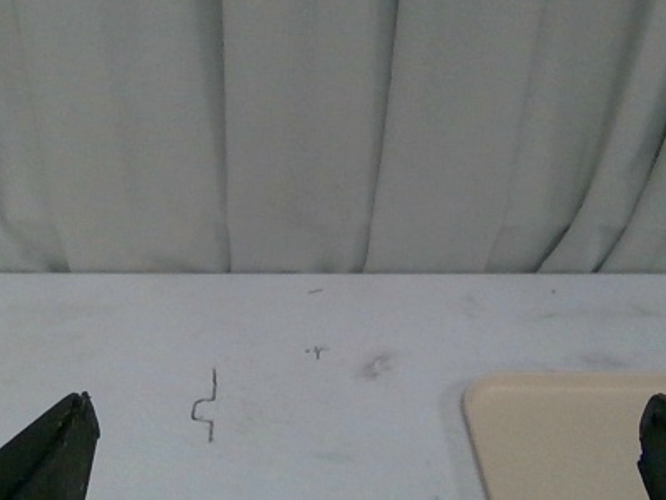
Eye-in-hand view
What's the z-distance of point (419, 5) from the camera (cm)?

Somewhere near 46.6 cm.

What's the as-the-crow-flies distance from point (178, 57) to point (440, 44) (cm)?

Close to 19.0 cm.

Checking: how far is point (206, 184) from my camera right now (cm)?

Maybe 54.7 cm.

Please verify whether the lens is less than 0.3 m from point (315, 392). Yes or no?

no

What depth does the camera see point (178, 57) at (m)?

Estimated at 0.483 m.

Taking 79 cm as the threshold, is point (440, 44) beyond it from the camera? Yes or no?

no

